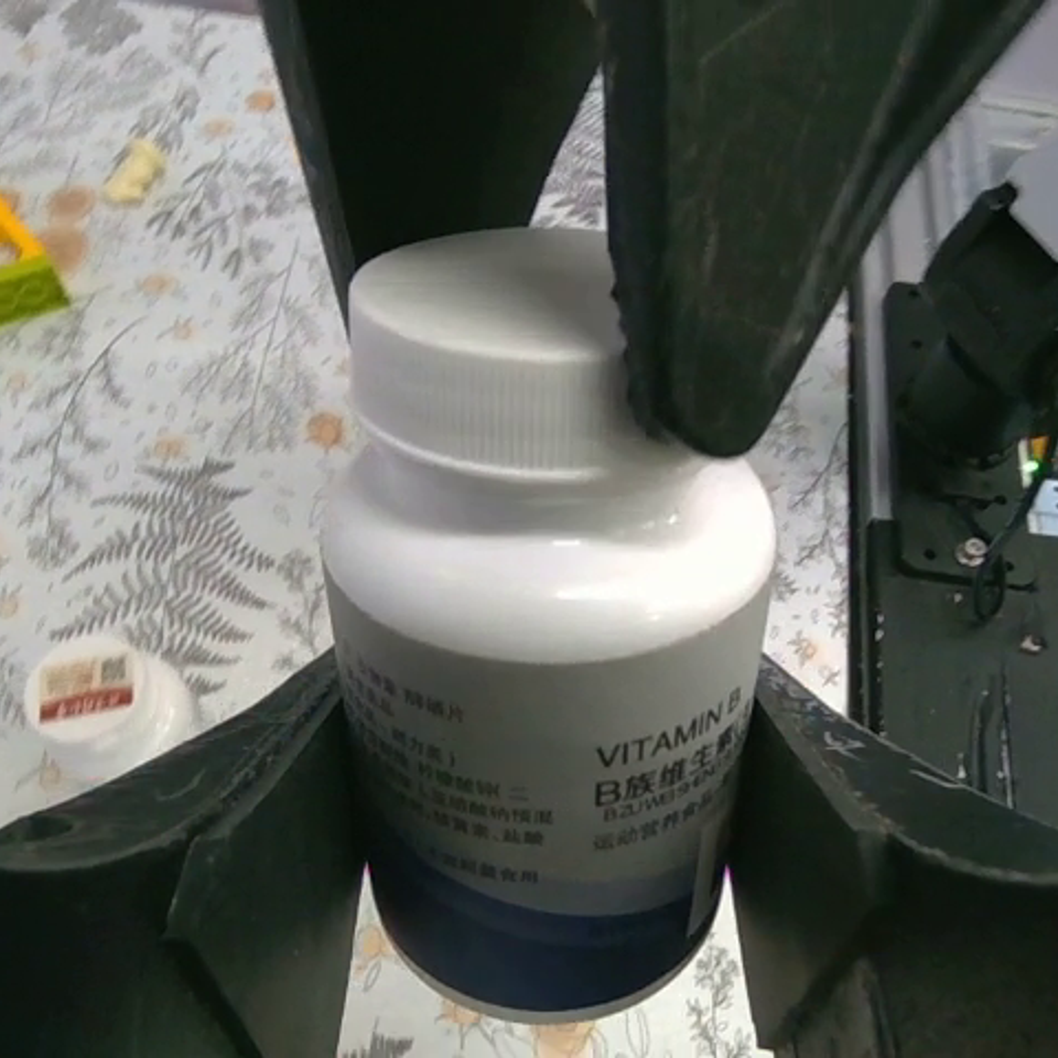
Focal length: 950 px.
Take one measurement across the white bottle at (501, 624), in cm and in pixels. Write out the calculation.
Real span ~ 4.4 cm
Endpoints: (333, 624), (763, 624)
Apparent span = 763 - 333 = 430 px
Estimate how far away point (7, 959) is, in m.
0.051
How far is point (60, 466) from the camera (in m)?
0.481
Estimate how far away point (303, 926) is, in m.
0.100
